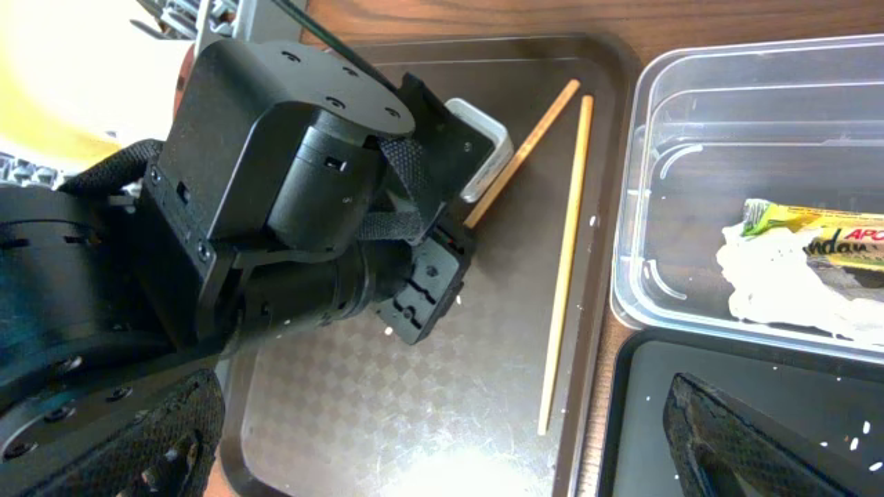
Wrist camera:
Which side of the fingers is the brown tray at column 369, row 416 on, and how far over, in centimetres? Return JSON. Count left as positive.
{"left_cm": 5.5}

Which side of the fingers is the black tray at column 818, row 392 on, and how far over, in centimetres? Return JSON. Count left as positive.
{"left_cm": -21.3}

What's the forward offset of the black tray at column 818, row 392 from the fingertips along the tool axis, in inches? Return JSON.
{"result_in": 4.8}

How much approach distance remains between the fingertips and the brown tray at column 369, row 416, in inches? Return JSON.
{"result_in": 7.5}

